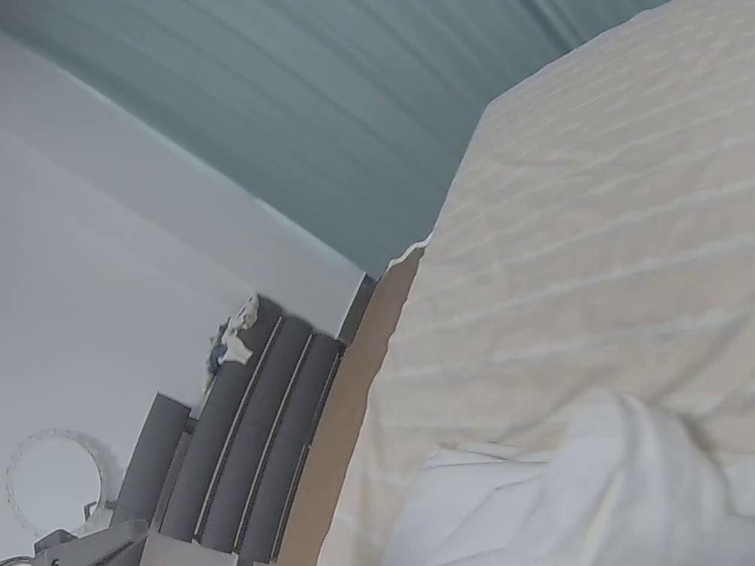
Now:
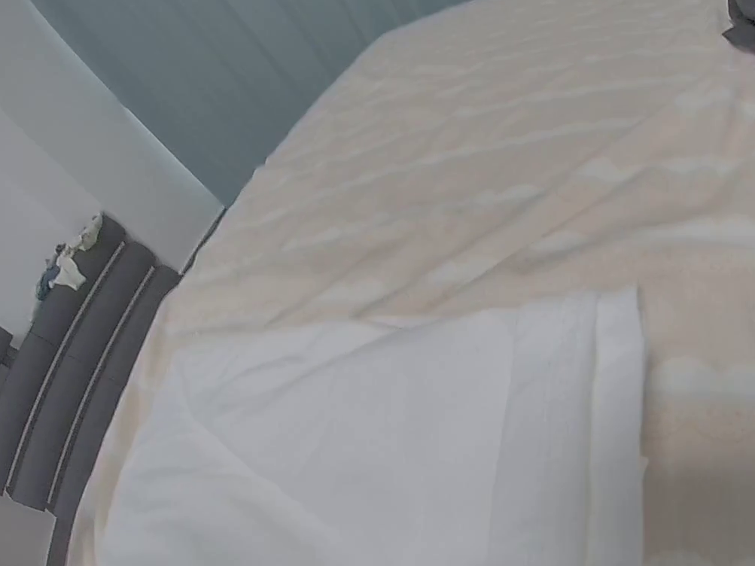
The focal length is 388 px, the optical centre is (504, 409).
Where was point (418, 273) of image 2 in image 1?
[645, 401]
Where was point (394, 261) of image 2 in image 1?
[618, 386]
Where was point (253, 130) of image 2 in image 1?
[380, 203]
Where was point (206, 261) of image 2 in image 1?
[402, 356]
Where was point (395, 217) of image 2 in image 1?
[604, 339]
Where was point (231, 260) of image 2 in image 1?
[434, 361]
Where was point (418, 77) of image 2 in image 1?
[560, 163]
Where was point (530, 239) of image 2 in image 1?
[737, 374]
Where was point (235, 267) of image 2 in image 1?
[442, 370]
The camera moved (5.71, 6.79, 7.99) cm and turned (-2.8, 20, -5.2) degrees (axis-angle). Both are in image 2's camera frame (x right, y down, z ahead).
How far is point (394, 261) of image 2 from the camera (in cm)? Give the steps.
Same point in image 1: (618, 386)
Lens distortion: too large to triangulate
Depth by eye ≈ 24.5 cm
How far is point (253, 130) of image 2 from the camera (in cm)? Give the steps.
Same point in image 1: (380, 203)
Lens distortion: too large to triangulate
Depth by eye ≈ 132.1 cm
